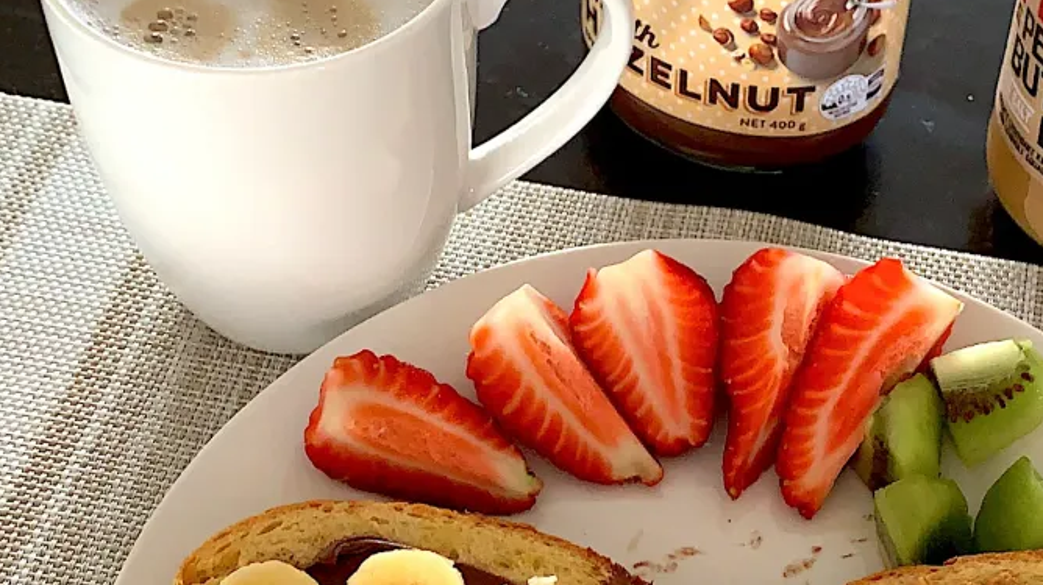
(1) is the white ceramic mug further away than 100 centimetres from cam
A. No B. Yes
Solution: A
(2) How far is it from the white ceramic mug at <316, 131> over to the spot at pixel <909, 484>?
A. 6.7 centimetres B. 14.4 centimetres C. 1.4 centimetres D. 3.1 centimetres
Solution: B
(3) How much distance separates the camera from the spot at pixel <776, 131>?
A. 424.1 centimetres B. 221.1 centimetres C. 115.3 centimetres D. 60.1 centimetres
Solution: D
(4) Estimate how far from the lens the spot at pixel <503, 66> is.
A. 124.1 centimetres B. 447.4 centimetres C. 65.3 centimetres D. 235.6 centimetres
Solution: C
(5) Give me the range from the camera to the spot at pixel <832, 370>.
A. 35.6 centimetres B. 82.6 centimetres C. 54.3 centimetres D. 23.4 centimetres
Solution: C
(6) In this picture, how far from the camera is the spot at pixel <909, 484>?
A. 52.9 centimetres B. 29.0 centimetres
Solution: A
